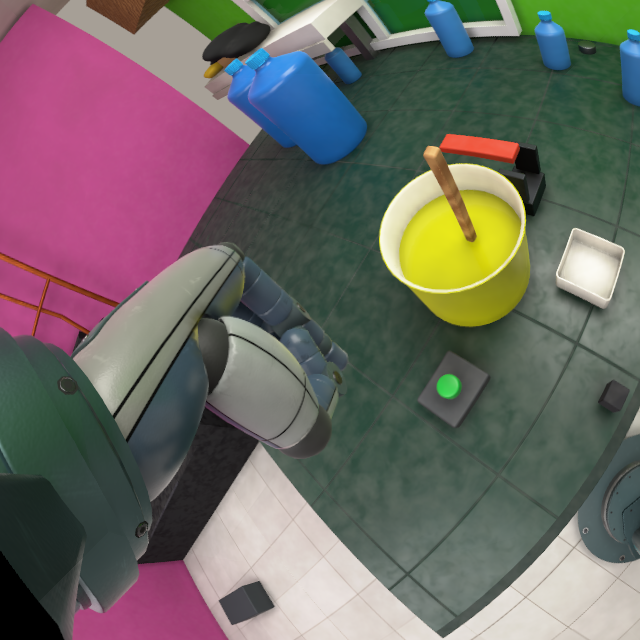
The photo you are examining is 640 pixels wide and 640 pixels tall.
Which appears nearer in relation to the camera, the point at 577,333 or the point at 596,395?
the point at 596,395

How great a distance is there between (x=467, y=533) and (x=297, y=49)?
1779 mm

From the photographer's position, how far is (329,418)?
110 millimetres

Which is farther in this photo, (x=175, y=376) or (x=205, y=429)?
(x=205, y=429)

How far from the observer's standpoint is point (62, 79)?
2.894ft

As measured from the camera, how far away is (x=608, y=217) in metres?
0.436

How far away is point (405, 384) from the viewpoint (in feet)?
2.098

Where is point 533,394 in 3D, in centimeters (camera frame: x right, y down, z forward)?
(38.9, 13.6, 46.7)

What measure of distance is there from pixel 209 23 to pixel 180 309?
2671 mm

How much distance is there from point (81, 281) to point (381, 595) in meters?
2.379

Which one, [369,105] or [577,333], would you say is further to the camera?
[369,105]

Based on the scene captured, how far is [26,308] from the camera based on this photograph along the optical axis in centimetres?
127.6

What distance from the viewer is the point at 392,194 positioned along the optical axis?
0.833 meters

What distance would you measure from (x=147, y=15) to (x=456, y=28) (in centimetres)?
195.1

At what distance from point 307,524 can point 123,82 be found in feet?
8.817

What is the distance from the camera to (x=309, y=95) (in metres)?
0.806

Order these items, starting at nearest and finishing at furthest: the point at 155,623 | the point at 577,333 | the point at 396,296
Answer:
the point at 577,333
the point at 396,296
the point at 155,623

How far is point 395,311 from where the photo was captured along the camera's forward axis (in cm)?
71.3

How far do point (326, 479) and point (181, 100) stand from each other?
195.6 cm

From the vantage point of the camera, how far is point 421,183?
1.827ft

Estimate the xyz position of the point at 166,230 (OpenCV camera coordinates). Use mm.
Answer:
(-931, -543, 1692)

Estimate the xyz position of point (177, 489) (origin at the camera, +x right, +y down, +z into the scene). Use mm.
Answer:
(-925, 1101, 1683)

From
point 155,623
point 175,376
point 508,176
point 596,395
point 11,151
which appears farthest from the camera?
point 155,623
